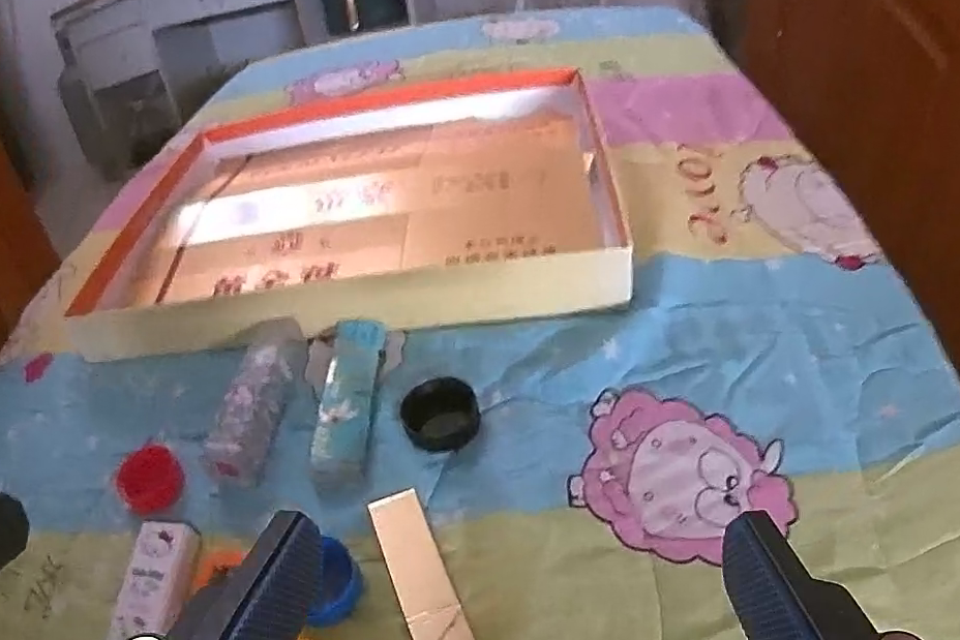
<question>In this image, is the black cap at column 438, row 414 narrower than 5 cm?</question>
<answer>Yes.</answer>
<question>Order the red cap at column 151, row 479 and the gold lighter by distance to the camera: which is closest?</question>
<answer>The gold lighter.</answer>
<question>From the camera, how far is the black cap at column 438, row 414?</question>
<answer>24.9 cm.</answer>
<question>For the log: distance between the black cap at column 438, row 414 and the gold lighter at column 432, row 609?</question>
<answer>8.9 cm.</answer>
